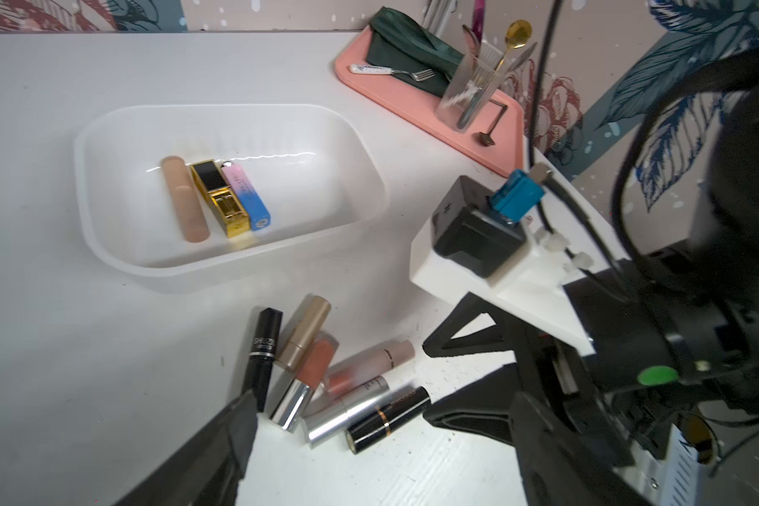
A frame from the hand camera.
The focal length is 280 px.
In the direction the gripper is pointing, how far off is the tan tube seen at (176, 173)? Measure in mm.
218 mm
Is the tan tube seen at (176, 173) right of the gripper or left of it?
left
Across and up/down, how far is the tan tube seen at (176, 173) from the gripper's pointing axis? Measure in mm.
left by 203 mm and up by 23 mm
